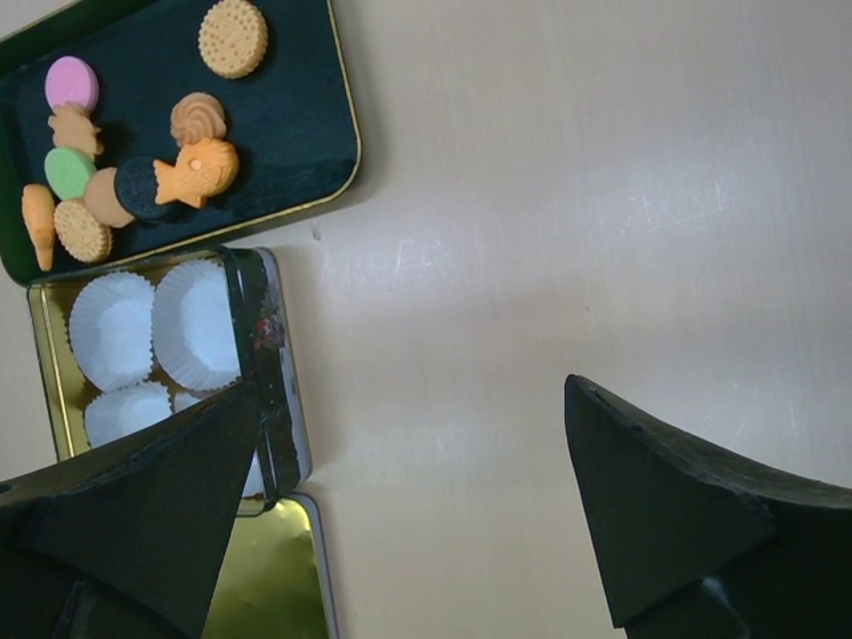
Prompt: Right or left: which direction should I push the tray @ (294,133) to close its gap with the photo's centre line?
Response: right

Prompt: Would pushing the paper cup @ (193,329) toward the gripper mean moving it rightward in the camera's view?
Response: yes

